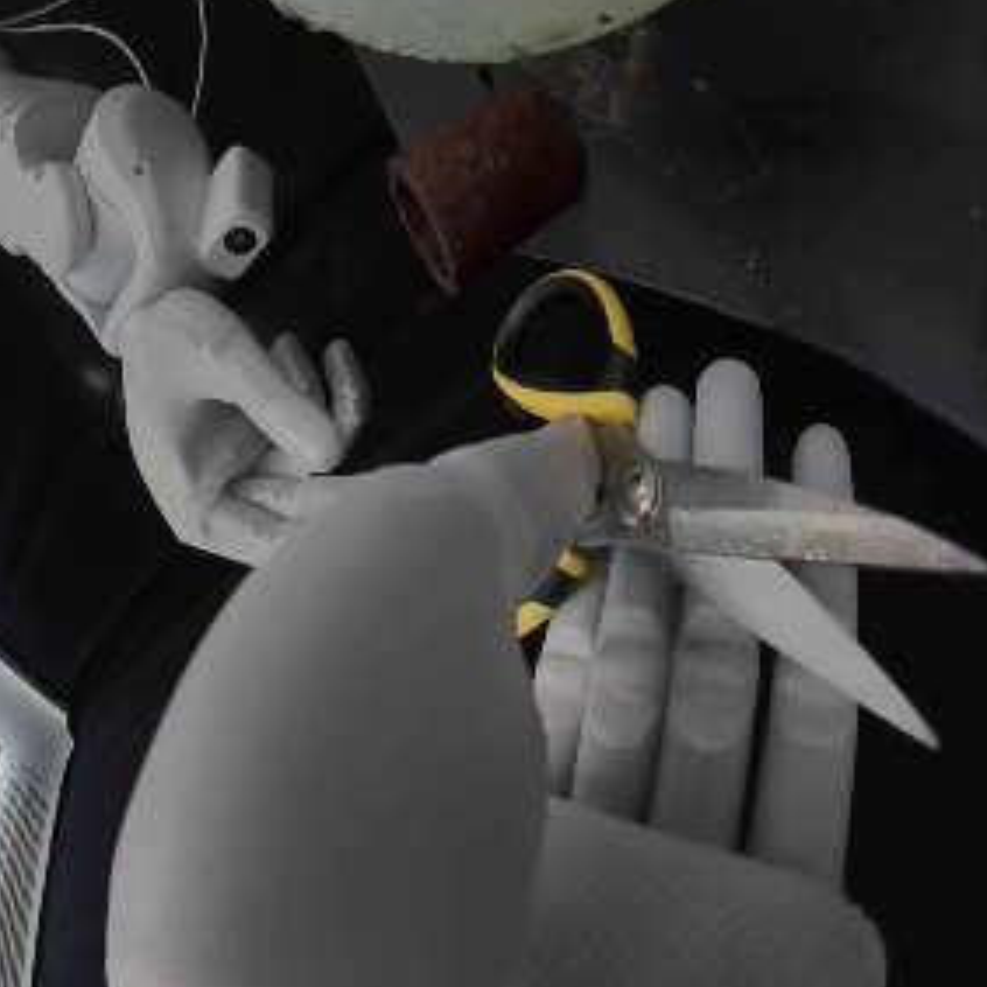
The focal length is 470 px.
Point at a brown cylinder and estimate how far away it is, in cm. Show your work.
Pixel: (474, 190)
Edges: (448, 124), (530, 233)
Span in pixels = √((530 − 448)² + (233 − 124)²) = 136 px
Real span ≈ 7.5 cm
Depth = focal length × real span ÷ span in pixels = 470 × 7.5 ÷ 136 = 25.9 cm
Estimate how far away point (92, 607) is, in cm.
115.5
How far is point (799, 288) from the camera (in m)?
0.171
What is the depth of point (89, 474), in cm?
99.5
